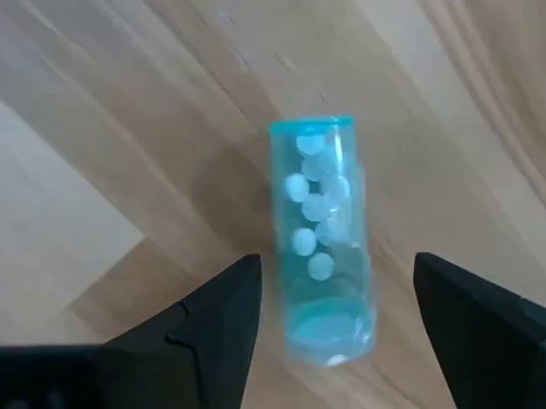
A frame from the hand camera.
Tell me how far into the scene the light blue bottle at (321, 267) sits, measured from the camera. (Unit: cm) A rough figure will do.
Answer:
10 cm
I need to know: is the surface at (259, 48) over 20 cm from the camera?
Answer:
No
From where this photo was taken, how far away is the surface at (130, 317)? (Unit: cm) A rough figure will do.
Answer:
12 cm
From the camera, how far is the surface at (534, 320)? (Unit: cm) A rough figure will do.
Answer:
6 cm
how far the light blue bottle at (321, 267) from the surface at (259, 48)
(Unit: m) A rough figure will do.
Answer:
0.06 m
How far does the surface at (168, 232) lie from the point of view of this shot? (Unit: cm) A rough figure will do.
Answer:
11 cm
